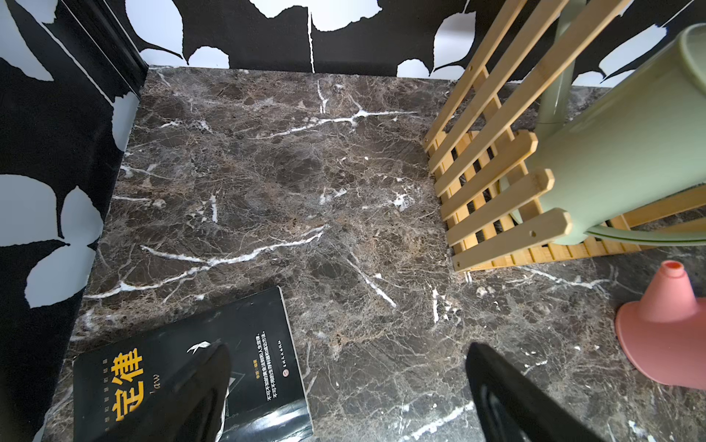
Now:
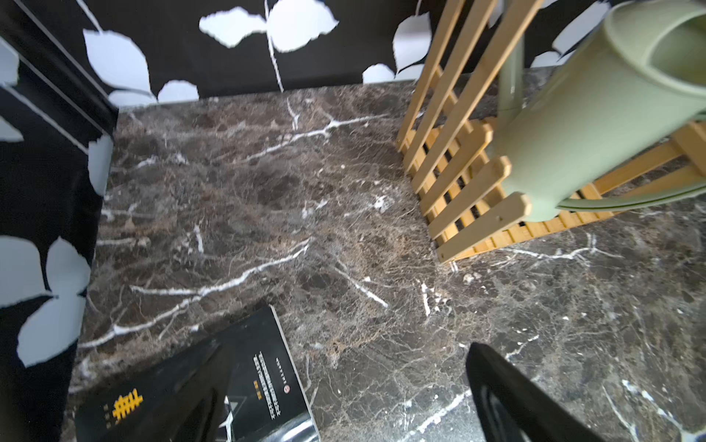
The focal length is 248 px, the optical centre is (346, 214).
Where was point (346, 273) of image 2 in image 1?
[358, 266]
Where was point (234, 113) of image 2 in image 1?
[263, 88]
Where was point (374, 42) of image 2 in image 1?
[414, 35]
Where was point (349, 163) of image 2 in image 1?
[373, 156]
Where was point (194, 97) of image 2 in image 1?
[225, 66]
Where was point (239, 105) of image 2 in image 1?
[269, 80]
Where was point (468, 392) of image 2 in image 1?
[468, 406]
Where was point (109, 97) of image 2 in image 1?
[141, 53]
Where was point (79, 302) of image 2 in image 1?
[89, 253]
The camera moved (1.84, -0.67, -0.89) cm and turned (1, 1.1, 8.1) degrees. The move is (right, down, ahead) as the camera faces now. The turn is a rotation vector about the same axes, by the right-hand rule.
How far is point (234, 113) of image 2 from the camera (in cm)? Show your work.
Match in image 1: (263, 88)
Lens distortion: small, but non-square pixels can throw off triangulation
Estimated depth ≈ 43.2 cm
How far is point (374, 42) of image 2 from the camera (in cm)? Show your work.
Match in image 1: (414, 35)
Lens distortion: small, but non-square pixels can throw off triangulation
Estimated depth ≈ 43.2 cm
